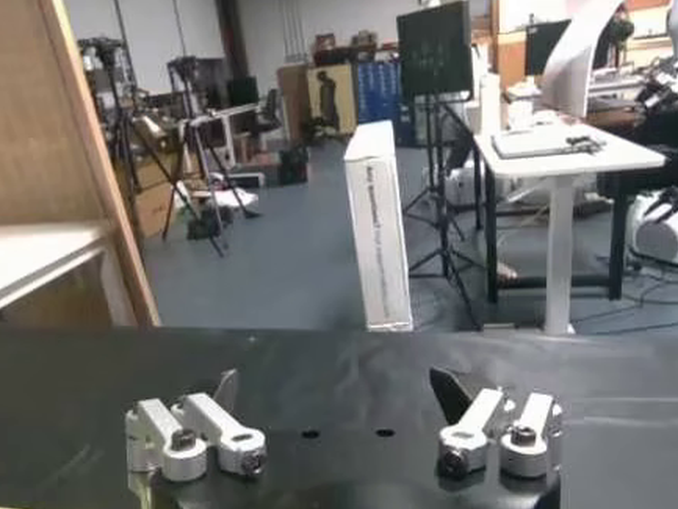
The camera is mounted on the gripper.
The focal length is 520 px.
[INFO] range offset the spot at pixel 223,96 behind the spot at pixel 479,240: 3.5 m.
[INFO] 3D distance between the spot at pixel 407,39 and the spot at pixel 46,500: 2.1 m.
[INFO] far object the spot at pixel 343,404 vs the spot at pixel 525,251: The spot at pixel 525,251.
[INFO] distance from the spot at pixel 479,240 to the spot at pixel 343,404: 2.7 m.
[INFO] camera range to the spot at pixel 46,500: 0.4 m.
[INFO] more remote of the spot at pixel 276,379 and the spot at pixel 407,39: The spot at pixel 407,39.
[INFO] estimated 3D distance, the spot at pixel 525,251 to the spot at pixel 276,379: 2.5 m.
